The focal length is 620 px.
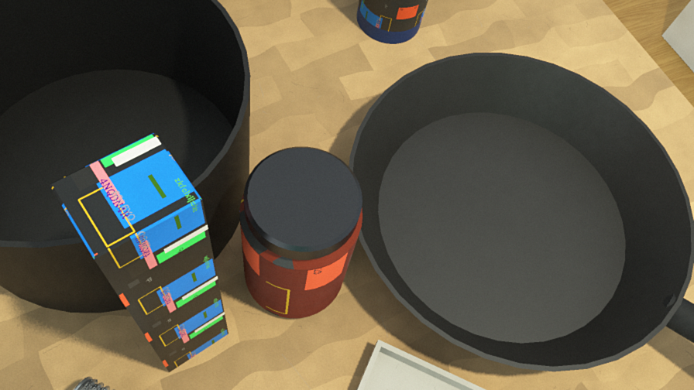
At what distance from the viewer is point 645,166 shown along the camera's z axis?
1.491 ft

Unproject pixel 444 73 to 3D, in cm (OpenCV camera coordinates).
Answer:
(7.4, -9.2, 46.6)

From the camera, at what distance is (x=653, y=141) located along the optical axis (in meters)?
0.450

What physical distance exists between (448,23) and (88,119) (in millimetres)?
307

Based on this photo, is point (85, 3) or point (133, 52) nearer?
point (85, 3)

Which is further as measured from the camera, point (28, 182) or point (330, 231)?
point (28, 182)

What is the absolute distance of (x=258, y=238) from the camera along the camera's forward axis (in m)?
0.312

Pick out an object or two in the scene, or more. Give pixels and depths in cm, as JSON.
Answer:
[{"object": "pan", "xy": [523, 213], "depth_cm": 45.6}, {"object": "box", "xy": [150, 245], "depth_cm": 22.9}, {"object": "jar", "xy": [299, 230], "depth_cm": 30.7}]

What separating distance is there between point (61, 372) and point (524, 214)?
0.328 m

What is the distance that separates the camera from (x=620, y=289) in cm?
43.2

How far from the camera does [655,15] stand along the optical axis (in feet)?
5.666

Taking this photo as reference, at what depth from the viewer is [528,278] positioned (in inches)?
16.99

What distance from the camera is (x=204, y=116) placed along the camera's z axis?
1.514ft

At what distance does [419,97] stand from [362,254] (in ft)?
0.419

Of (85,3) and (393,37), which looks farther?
(393,37)

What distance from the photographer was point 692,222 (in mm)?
420

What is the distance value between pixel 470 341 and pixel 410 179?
132mm

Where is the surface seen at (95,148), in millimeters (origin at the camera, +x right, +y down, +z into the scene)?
(-179, -33, 438)
